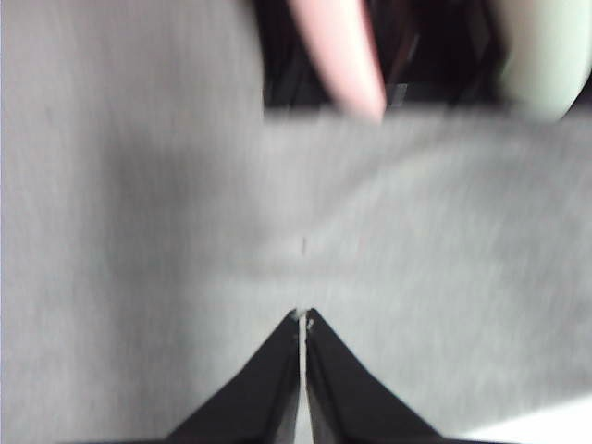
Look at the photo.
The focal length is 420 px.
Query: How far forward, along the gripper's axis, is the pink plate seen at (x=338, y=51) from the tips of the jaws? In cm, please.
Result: I'd say 12.3 cm.
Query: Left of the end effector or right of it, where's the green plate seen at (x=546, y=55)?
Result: It's right for the green plate seen at (x=546, y=55).
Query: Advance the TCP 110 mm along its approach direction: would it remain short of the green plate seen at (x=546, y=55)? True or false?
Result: True
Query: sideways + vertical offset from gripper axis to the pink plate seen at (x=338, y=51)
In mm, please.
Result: To line the gripper up with the pink plate seen at (x=338, y=51) in its own frame, it should move 17 mm right and 77 mm up.
